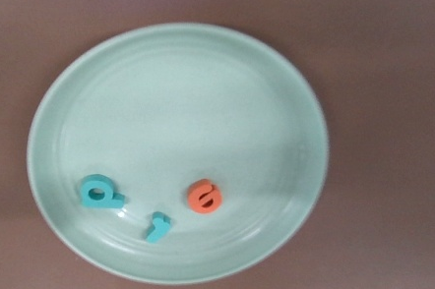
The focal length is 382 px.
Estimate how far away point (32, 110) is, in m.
0.25
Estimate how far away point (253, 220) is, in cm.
29.6
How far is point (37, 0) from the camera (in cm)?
21.8
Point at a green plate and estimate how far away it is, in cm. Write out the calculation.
Location: (179, 73)
Opposite edges: (26, 154), (329, 154)
Span in pixels = 329 - 26 = 303 px
Real span: about 19.6 cm
Depth = focal length * real span / span in pixels = 382 * 19.6 / 303 = 24.7 cm
